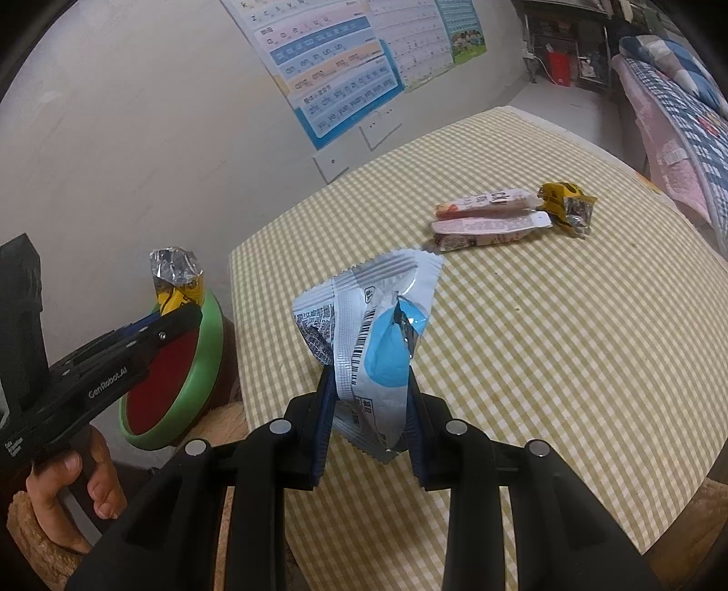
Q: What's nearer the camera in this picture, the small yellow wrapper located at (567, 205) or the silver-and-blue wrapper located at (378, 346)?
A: Should be the silver-and-blue wrapper.
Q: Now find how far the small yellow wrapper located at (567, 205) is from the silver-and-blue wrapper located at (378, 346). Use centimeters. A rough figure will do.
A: It comes to 21 centimeters.
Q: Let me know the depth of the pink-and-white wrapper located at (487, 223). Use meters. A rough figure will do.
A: Estimated at 0.22 meters.
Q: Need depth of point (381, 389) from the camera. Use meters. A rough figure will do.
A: It's 0.09 meters away.
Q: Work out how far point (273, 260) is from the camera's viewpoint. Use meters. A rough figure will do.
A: Its depth is about 0.33 meters.
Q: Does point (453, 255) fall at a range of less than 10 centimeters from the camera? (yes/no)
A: no
